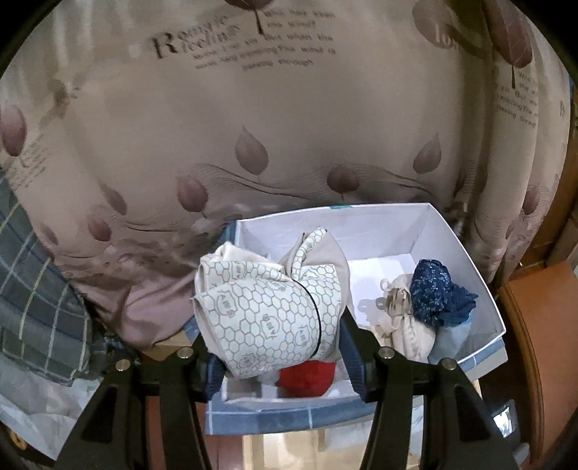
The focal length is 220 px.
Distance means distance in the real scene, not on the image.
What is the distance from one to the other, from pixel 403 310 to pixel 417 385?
0.199 m

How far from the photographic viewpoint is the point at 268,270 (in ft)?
0.343

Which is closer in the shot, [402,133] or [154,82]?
[154,82]

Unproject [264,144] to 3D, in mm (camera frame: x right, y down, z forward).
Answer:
(-31, -157, 308)

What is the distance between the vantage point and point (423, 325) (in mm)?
213

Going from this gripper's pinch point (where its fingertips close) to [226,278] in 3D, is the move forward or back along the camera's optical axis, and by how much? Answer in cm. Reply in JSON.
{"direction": "back", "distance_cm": 3.6}

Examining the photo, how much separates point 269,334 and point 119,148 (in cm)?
37.3

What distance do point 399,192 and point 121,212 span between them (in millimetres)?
541

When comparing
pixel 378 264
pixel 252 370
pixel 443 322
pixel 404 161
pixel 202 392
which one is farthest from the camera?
pixel 378 264

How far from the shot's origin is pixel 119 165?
27.9 centimetres

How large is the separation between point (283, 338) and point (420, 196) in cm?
43.4

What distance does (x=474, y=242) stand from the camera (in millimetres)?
341

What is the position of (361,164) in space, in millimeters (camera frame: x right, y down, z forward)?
(122, -136, 324)

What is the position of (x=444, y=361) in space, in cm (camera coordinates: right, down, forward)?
(6.3, 4.4, 6.3)

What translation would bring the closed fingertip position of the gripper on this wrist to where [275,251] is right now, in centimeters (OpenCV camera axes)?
(-1.4, -3.1, 21.0)

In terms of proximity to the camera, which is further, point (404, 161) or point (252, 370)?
point (404, 161)

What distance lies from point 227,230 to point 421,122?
42.4 cm

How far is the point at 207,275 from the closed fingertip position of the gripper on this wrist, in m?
0.057

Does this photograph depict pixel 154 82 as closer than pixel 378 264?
Yes

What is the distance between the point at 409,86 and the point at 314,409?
0.429 metres

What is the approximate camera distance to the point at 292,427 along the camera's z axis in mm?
202

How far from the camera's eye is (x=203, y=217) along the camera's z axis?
1.465 ft

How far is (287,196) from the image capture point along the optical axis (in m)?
0.409

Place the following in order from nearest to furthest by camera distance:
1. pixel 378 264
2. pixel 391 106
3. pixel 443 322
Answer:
pixel 443 322, pixel 391 106, pixel 378 264

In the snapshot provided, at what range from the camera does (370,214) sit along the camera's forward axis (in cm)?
30.3

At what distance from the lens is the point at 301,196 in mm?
408

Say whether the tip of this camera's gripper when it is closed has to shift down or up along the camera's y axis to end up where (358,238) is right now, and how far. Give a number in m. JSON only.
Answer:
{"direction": "up", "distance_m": 0.051}
